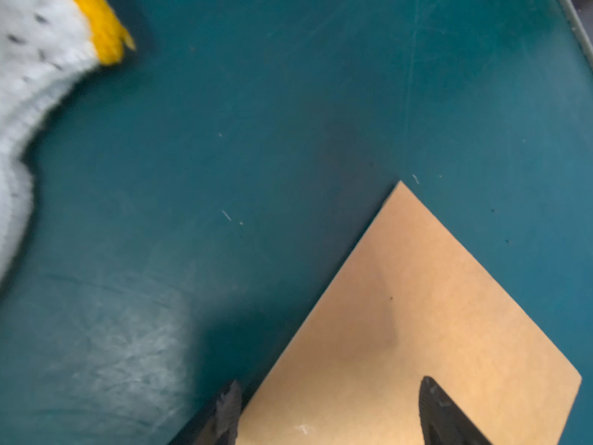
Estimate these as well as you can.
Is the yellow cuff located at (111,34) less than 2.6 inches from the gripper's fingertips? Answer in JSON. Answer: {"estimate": false}
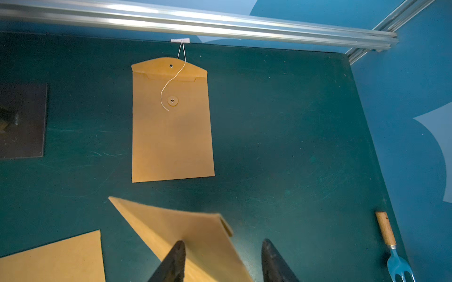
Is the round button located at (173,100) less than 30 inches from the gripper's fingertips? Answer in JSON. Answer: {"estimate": true}
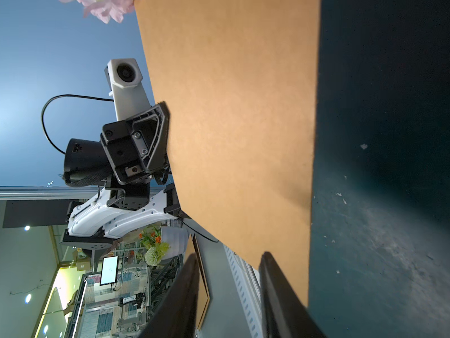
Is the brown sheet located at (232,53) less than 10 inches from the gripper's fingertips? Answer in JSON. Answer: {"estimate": true}
